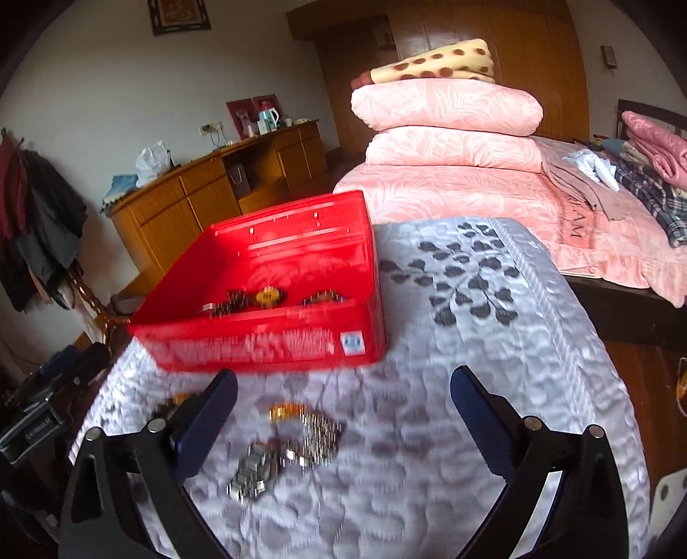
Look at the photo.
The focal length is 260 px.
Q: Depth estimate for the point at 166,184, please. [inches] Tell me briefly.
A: Roughly 48.0 inches from the viewpoint.
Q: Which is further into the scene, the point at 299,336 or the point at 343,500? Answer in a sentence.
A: I'd go with the point at 299,336.
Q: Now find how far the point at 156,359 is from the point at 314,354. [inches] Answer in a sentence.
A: My estimate is 7.0 inches.
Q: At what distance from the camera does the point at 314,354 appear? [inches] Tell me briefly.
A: Estimated at 7.6 inches.
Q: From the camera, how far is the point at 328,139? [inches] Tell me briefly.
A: 134.8 inches.
